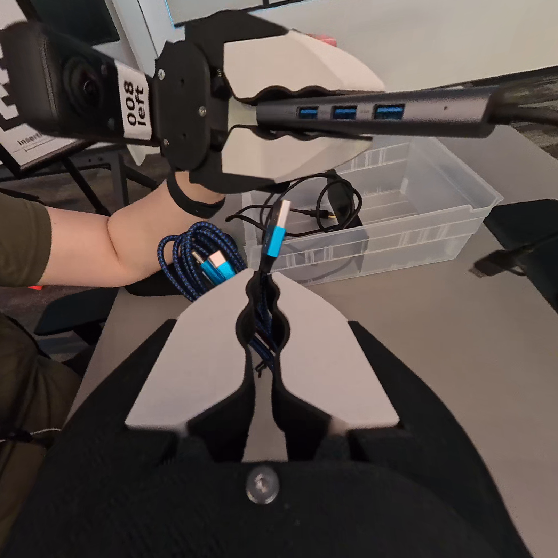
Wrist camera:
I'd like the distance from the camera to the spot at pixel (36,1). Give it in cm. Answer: About 94.4 centimetres from the camera.
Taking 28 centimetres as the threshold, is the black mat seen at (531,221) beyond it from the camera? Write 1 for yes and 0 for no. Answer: 1
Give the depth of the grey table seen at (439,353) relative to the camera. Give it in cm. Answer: The depth is 31.7 centimetres.
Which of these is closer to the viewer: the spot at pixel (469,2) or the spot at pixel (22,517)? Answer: The spot at pixel (22,517) is nearer.
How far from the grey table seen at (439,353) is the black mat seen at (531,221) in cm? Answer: That's roughly 27.4 centimetres.
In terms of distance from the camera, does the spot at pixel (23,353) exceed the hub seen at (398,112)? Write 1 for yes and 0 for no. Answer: 1
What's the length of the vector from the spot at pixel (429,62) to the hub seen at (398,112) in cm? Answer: Looks like 307.0 centimetres.
